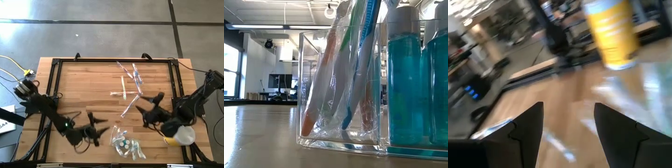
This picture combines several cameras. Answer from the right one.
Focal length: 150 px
- tool tip to the yellow container located at (612, 32): 14 in
